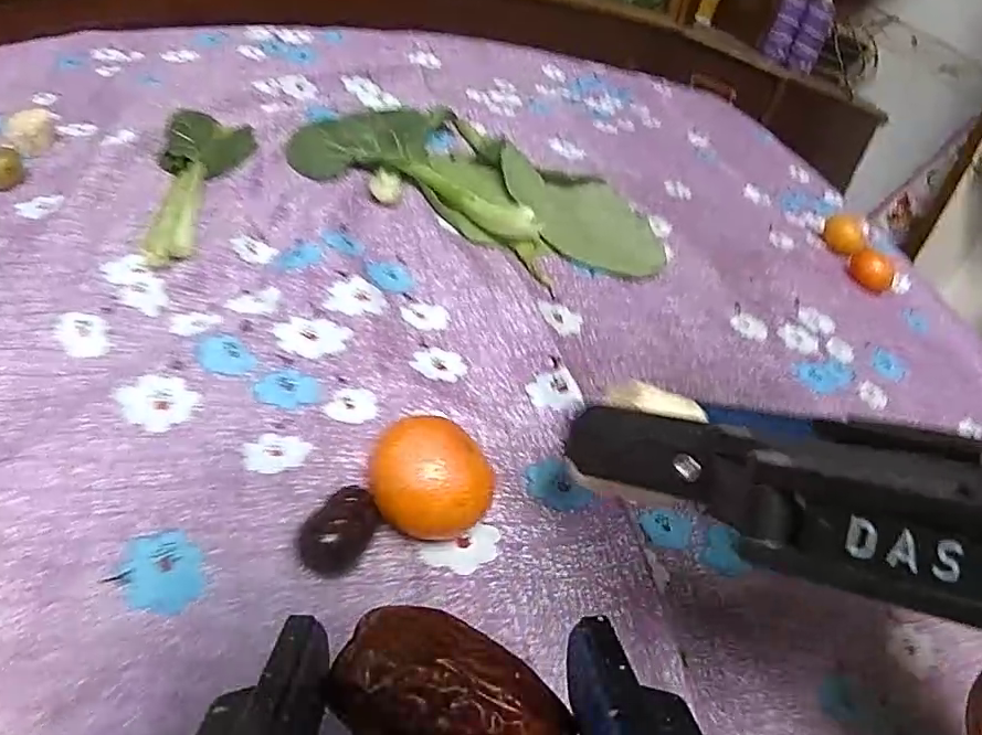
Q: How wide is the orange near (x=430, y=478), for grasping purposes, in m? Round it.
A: Around 0.03 meters, I'd say.
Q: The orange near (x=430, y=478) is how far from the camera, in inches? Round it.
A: I'd say 7 inches.
